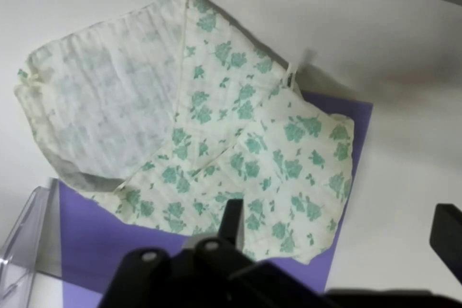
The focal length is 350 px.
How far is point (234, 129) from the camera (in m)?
0.285
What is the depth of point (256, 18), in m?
0.270
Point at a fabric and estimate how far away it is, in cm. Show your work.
Location: (175, 129)
Edges: (68, 36), (326, 247)
Size in pixels = sqrt((326 - 68)^2 + (247 - 36)^2) = 333 px
Physical size: about 26.2 cm
Depth = focal length * physical size / size in pixels = 350 * 26.2 / 333 = 27.5 cm
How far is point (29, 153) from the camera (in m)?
0.305
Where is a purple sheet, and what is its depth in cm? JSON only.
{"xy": [99, 238], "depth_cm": 33.1}
